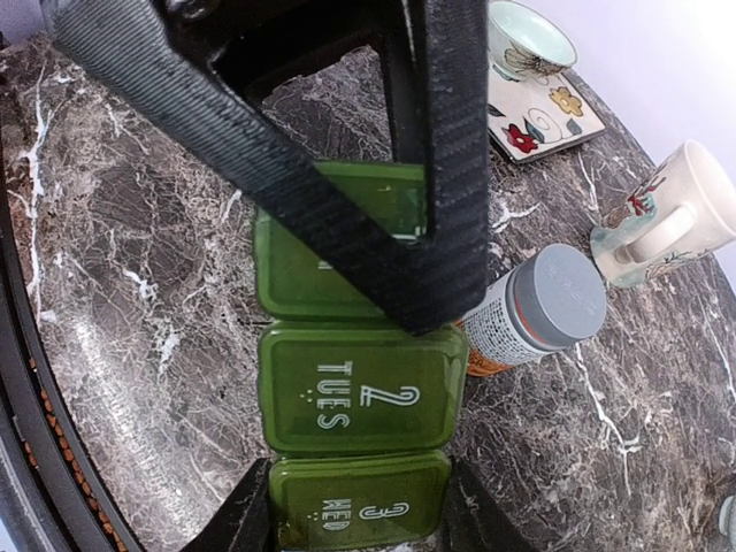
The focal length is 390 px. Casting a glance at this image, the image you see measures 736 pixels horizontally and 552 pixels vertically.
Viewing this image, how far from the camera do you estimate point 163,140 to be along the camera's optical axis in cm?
27.8

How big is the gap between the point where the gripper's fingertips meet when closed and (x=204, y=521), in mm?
161

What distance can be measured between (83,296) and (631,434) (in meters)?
0.450

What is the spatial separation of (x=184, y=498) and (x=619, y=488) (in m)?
0.335

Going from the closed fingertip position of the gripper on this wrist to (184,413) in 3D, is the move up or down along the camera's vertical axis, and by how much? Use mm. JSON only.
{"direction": "down", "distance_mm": 30}

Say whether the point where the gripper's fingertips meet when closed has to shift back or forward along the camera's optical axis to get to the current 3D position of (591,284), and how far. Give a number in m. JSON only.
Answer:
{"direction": "forward", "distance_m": 0.088}

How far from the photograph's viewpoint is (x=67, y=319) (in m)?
0.212

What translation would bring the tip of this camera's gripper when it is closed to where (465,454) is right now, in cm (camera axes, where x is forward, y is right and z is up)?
(14.7, 7.2, -6.8)

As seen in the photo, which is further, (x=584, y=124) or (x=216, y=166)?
(x=584, y=124)

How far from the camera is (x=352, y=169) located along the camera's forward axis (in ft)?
0.214

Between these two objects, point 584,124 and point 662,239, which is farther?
point 584,124

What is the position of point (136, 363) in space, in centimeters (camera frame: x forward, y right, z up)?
(21.5, -13.7, -5.4)

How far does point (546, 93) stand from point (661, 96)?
8.23 inches

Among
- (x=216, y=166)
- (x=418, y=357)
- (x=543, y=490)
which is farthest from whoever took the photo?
(x=543, y=490)

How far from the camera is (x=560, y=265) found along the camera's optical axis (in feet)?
0.592

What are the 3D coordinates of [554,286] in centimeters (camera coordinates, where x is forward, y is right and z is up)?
(17.4, 9.5, -0.5)

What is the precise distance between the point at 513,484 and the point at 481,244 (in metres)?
0.250

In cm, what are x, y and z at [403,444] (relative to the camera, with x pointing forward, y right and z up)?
(7.6, 0.9, -3.5)

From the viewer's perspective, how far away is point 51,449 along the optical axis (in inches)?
7.07

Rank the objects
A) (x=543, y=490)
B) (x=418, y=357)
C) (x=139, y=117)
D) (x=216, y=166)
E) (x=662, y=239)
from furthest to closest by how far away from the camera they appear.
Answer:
1. (x=139, y=117)
2. (x=543, y=490)
3. (x=662, y=239)
4. (x=418, y=357)
5. (x=216, y=166)

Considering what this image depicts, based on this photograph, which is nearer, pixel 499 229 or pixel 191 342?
pixel 191 342

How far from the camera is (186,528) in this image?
0.608 feet

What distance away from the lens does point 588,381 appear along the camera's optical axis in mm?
283

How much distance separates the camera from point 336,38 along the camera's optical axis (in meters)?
0.085

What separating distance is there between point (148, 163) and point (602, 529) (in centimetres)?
46.9

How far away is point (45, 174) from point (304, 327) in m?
0.312

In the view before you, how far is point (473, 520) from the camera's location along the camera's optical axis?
0.212ft
